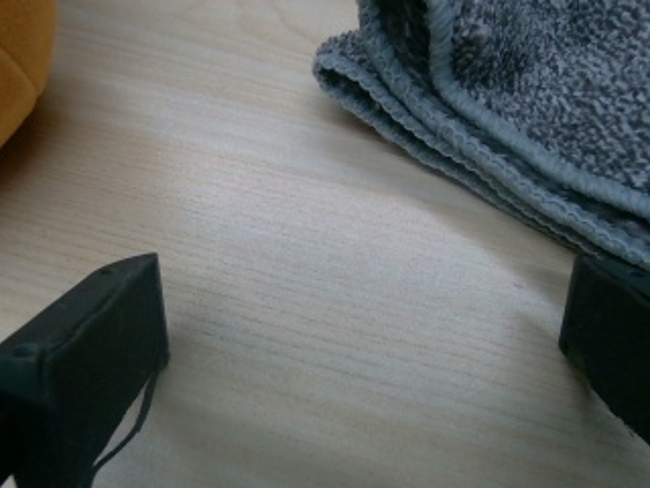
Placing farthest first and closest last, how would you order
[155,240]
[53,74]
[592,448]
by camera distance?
[53,74]
[155,240]
[592,448]

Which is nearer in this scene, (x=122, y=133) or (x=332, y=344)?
(x=332, y=344)

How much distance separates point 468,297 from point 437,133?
41 mm

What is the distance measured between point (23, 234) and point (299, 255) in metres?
0.072

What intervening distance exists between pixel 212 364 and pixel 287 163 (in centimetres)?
5.8

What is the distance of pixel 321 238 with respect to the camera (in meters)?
0.114

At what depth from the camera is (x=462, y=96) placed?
0.106 meters

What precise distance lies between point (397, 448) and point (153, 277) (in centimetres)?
6.0

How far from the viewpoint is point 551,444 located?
9.1cm

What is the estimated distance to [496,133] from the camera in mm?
105

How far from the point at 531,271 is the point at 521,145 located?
0.033 meters

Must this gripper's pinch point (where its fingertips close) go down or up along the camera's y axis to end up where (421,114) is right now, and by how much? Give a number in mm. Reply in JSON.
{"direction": "up", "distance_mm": 40}

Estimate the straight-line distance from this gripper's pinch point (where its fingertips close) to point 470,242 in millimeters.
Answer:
30

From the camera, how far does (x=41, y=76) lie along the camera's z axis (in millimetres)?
108

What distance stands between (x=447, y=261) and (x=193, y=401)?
2.69 inches

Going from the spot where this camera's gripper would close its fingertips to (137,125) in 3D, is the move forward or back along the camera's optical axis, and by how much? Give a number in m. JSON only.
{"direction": "forward", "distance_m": 0.018}

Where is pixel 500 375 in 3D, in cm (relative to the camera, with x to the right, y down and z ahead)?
(3.9, 2.9, 9.8)

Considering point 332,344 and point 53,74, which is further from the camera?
point 53,74

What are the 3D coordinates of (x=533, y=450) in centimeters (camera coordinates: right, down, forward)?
(4.3, 4.3, 9.1)

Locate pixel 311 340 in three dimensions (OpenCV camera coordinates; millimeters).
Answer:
(-3, 22, 101)

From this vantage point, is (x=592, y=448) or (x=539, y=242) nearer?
(x=592, y=448)

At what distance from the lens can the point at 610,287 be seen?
3.00 inches

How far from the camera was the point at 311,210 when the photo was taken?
118mm

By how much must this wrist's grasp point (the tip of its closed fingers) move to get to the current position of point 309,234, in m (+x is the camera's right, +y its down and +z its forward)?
(-0.013, -0.011, 0.002)

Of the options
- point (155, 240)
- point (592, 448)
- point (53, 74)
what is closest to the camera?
point (592, 448)

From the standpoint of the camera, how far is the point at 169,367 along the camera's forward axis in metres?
0.098

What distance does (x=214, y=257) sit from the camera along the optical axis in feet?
0.364
